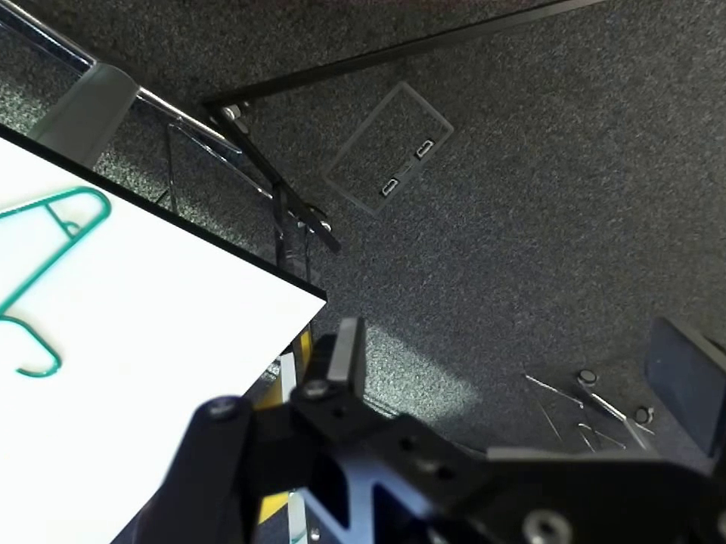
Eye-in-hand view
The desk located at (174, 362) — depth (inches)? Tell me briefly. The range from the camera to the desk located at (174, 362) is 30.2 inches.
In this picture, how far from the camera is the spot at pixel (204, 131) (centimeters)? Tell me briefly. Measured from the camera, the spot at pixel (204, 131) is 126.4 centimeters away.
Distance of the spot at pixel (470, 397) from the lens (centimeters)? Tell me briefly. The spot at pixel (470, 397) has a depth from the camera of 214.9 centimeters.
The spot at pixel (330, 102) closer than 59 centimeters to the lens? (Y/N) N
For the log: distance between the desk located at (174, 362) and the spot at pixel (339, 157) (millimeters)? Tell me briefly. The desk located at (174, 362) and the spot at pixel (339, 157) are 871 millimeters apart.
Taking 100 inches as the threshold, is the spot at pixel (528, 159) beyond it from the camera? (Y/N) N
